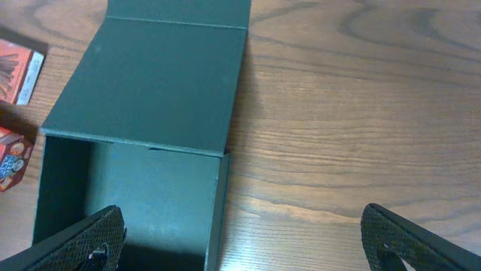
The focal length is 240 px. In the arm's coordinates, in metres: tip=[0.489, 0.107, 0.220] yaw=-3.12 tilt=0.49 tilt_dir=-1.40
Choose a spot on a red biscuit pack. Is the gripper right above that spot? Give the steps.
Red biscuit pack: pixel (16, 147)
Spot straight below the gripper: (252, 170)
Error right in the image: about -0.314 m
Error up in the image: about 0.027 m
Image right, in the arm's axes = (cos(yaw), sin(yaw)) = (cos(-3.12), sin(-3.12)) = (-1.000, -0.022)
Image up, in the arm's axes = (-sin(yaw), cos(yaw)) = (0.022, -1.000)
Move = error right * image right + error up * image up = -0.314 * (-1.000, -0.022) + 0.027 * (0.022, -1.000) = (0.315, -0.020) m
New position = tip + move = (0.489, 0.107) + (0.315, -0.020) = (0.804, 0.087) m
Distance to move = sqrt(0.315^2 + (-0.020)^2) = 0.316 m
Lined up (within 0.02 m)? 0.316 >= 0.02, so no
